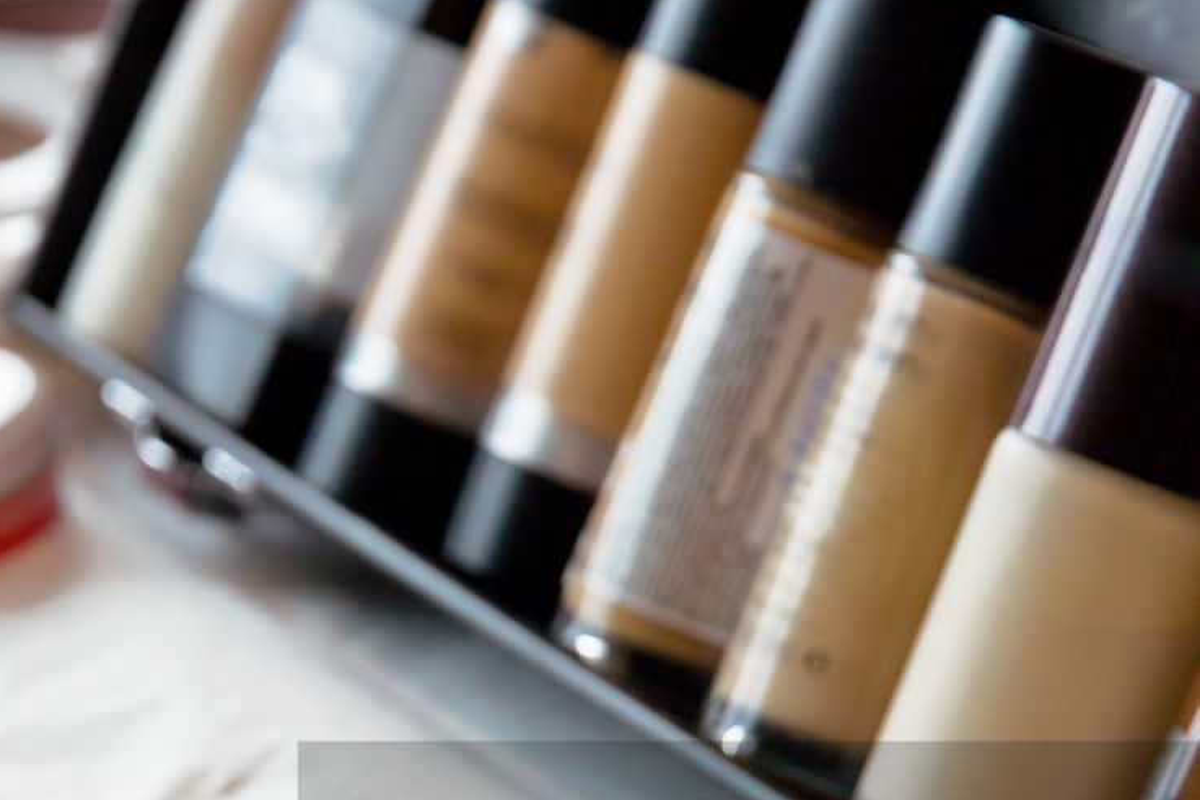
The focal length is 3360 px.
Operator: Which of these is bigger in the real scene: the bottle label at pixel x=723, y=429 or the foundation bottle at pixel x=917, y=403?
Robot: the foundation bottle
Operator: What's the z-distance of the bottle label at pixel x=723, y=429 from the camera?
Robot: approximately 18 inches
